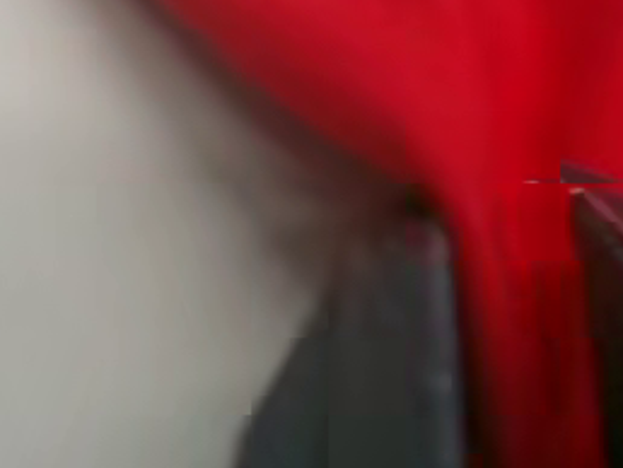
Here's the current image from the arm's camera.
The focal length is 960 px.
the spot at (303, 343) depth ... 0.072 m
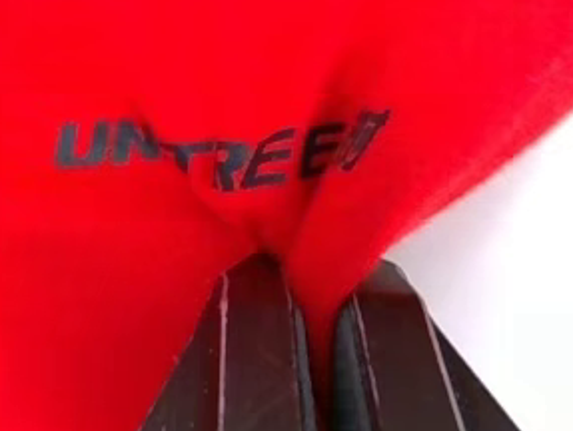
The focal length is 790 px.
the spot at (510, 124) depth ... 0.075 m
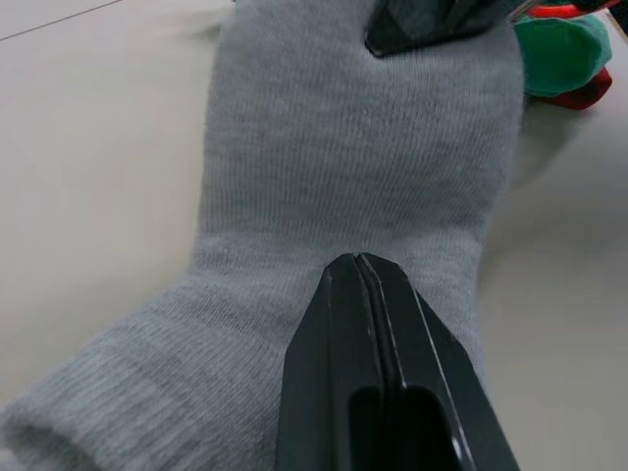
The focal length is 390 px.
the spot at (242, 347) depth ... 0.076 m
